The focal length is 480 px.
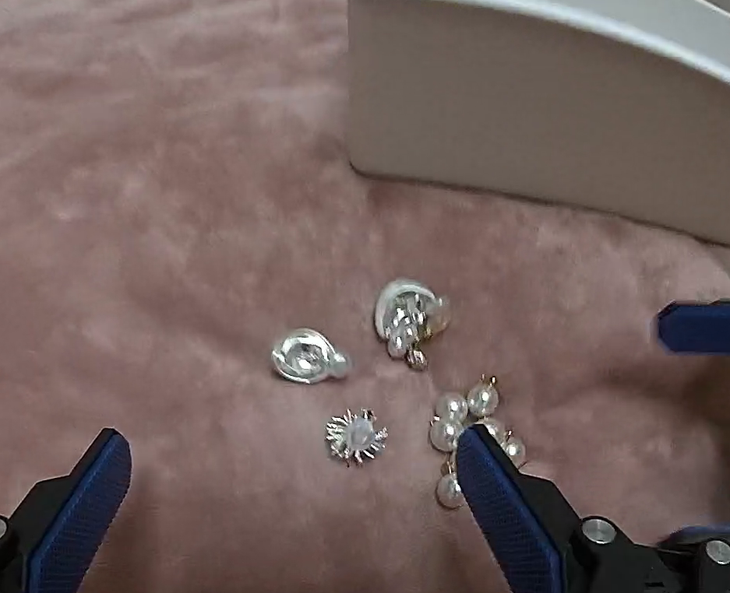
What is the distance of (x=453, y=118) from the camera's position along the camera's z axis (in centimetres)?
18.8

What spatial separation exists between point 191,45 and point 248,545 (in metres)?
0.307

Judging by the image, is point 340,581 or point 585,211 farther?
point 585,211

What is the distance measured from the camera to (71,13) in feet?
1.060

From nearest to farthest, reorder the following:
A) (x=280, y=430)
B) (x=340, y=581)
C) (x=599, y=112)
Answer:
1. (x=340, y=581)
2. (x=280, y=430)
3. (x=599, y=112)

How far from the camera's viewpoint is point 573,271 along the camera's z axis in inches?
7.70

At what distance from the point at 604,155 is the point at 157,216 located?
19.9 cm

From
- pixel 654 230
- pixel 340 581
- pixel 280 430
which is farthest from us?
pixel 654 230

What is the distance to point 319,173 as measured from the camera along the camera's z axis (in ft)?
0.707

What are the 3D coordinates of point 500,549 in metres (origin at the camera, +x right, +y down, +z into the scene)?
(0.031, 0.053, 0.089)

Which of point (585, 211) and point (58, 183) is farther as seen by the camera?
point (585, 211)

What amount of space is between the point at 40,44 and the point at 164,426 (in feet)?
1.128

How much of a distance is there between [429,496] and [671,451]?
0.101 m

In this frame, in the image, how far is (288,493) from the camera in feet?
0.440

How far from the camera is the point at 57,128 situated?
0.217 meters

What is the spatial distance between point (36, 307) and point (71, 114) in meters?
0.141

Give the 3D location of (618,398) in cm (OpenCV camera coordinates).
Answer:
(9.9, 3.8, 16.4)

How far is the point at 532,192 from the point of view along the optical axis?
217 millimetres

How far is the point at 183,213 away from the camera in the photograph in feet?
0.626

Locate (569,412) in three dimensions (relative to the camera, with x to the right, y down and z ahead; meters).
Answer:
(0.076, 0.041, 0.161)

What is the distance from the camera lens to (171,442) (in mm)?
136

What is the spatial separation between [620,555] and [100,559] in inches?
5.27

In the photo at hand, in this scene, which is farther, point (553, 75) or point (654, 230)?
point (654, 230)
